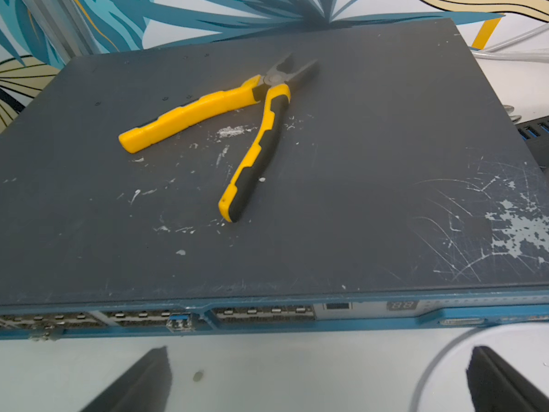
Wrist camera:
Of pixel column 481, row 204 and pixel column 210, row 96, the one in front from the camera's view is pixel column 481, row 204.
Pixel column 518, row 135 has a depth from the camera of 19.2 centimeters.
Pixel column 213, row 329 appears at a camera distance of 20.2 centimeters.
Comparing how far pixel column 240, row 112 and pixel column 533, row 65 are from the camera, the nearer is pixel column 240, row 112.
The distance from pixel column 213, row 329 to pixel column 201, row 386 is 2.9 centimeters.
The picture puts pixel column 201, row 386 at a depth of 19.4 centimeters.
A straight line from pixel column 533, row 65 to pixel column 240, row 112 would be 35.1 centimeters long.
